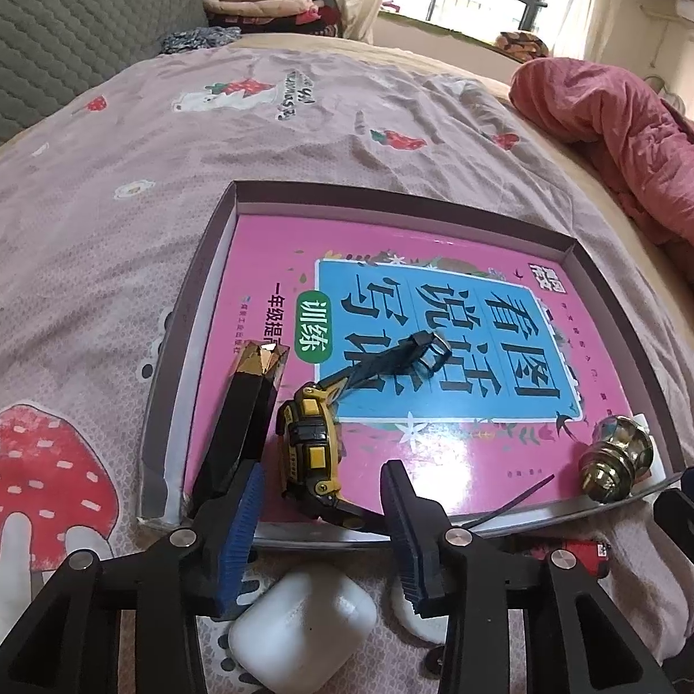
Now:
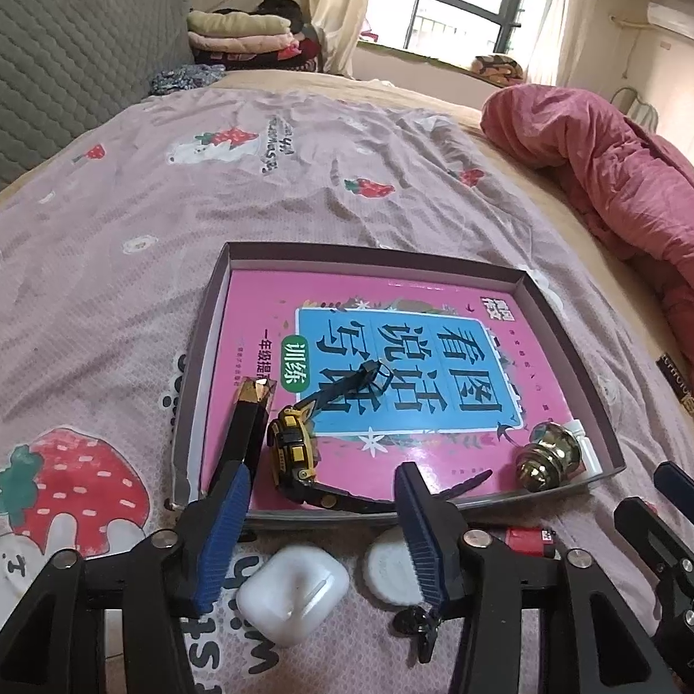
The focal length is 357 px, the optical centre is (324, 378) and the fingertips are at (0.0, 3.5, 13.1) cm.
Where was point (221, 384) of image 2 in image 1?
[217, 350]
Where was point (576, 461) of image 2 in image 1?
[647, 465]
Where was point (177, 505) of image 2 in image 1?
[142, 517]
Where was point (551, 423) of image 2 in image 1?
[621, 417]
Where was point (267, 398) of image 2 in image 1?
[276, 370]
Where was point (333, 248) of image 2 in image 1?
[361, 193]
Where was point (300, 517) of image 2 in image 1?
[313, 534]
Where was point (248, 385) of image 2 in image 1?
[250, 351]
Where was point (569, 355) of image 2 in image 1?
[627, 337]
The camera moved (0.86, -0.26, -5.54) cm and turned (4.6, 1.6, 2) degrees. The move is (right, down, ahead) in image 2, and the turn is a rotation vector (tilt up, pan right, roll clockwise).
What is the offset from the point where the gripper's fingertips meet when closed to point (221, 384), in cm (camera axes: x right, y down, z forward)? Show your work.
Match in image 1: (217, 350)
Lens distortion: small
Without the rotation = (217, 350) rotated by (-4.6, -1.6, -2) degrees = (206, 383)
Disparity in x = 206 - 221 = -15 px
Pixels from centre = 206 - 324 = -118 px
Depth = (focal length · move right - pixels from centre · move ahead) / disparity = (357 · 0.86 - (-118) · (-5.54)) / (-15) = (307.02 - 653.72) / (-15) = -346.7 / (-15) = 23.1 cm
Right of the camera ≈ -6.9 cm
Down from the camera ≈ 0.4 cm
From the fingertips = (right, down, depth) - fingertips = (-6.9, 0.4, 23.1) - (0.0, 3.5, 13.1) = (-6.9, -3.1, 10.0) cm
Between the fingers? no
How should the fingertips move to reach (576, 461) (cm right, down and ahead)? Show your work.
Match in image 1: (647, 465)
Lens distortion: too large to triangulate
Depth by eye ≈ 18.4 cm
Right of the camera ≈ 16.3 cm
Down from the camera ≈ 5.4 cm
From the fingertips = (right, down, depth) - fingertips = (16.3, 5.4, 18.4) - (0.0, 3.5, 13.1) = (16.3, 1.9, 5.3) cm
Between the fingers? no
